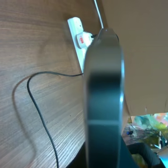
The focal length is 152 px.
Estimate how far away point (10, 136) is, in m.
0.271
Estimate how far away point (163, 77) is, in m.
0.851
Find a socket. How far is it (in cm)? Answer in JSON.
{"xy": [76, 25], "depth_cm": 49.3}
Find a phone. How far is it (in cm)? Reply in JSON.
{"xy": [103, 88], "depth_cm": 5.3}
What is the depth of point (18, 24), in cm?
32.0
